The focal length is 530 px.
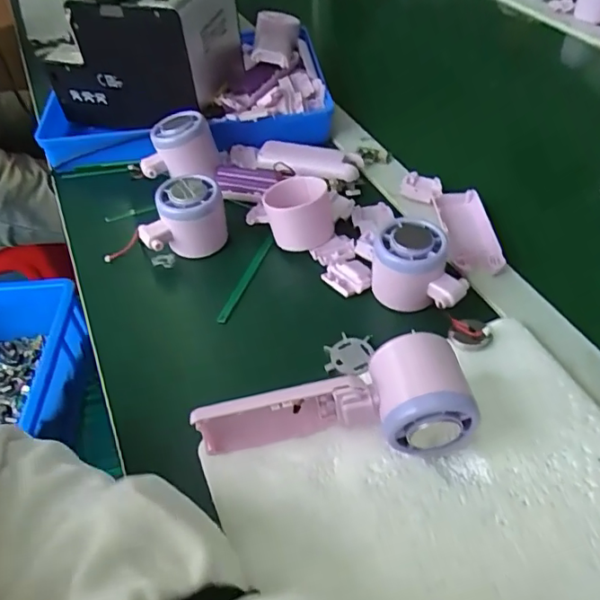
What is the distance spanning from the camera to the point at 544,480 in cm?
31.7

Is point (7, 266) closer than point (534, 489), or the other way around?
point (534, 489)

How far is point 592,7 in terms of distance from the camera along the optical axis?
2.587ft

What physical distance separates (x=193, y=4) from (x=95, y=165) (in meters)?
0.19

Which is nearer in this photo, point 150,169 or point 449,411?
point 449,411

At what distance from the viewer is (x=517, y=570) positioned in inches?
11.20

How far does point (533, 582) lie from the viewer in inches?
11.04

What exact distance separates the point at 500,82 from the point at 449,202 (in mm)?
721

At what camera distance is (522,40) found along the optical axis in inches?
38.91

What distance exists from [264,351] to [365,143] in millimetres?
267

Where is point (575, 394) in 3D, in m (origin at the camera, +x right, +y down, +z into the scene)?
(0.185, 0.064, 0.356)

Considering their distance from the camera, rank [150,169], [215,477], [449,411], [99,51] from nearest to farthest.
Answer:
[449,411]
[215,477]
[150,169]
[99,51]

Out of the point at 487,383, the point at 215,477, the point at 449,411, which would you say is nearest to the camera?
the point at 449,411

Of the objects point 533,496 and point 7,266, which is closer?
point 533,496

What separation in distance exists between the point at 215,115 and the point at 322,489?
0.41 meters

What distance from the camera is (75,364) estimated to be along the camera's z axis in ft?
2.49

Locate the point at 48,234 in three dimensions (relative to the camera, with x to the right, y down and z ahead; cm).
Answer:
(-42.1, -10.9, 88.8)

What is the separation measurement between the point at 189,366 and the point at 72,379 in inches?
14.05

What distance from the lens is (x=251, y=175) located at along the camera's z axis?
0.53 meters

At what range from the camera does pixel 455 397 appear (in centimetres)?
29.5

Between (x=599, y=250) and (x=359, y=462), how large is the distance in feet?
2.92

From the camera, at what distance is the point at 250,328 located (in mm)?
482

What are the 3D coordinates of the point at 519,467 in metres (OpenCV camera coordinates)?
(0.133, 0.102, 0.323)
